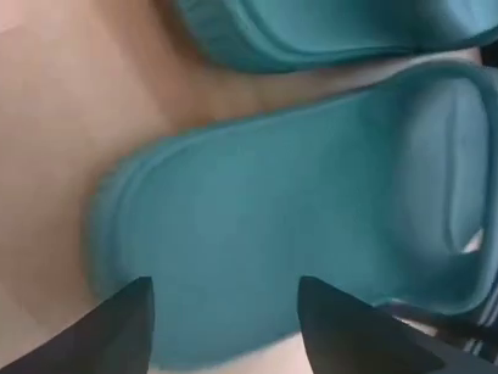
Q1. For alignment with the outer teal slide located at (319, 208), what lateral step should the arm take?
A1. 43 millimetres right.

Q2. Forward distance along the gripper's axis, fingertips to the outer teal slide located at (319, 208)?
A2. 66 millimetres.

